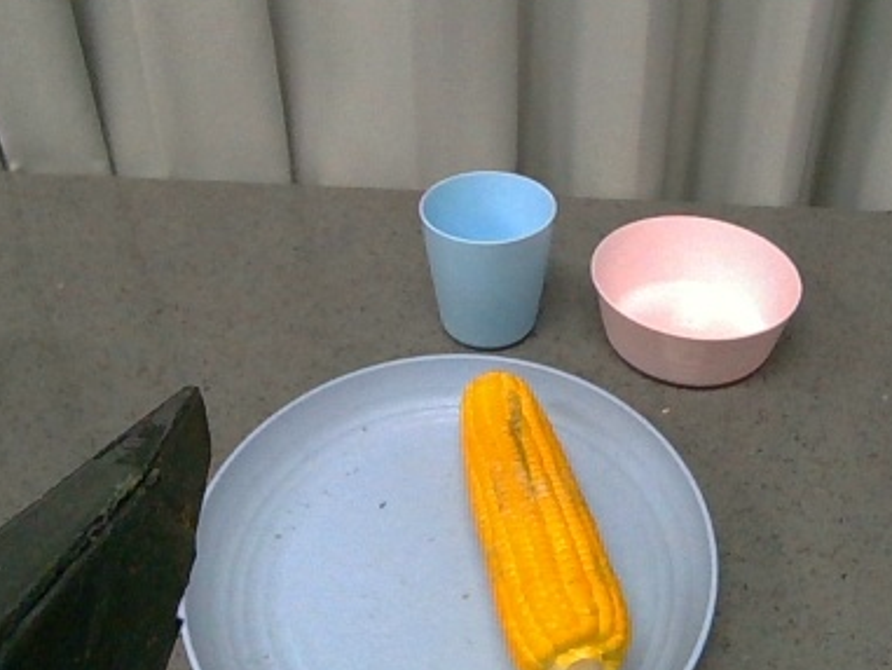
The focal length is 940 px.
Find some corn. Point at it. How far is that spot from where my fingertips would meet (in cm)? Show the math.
Where the fingertips would meet: pixel (570, 410), depth ≈ 10.0 cm
Corn: pixel (544, 530), depth ≈ 37.3 cm
Ahead = object depth − fingertip depth = 37.3 − 10.0 = 27.3 cm
Right of the fingertips ≈ 1.1 cm
Down from the fingertips ≈ 10.9 cm
Total distance = √(ahead² + right² + down²) = √(27.3² + 1.1² + 10.9²) = 29.4 cm
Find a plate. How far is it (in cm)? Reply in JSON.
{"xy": [333, 565], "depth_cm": 41.5}
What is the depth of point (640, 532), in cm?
42.4
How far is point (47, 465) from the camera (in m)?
0.476
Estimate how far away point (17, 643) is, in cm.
6.6
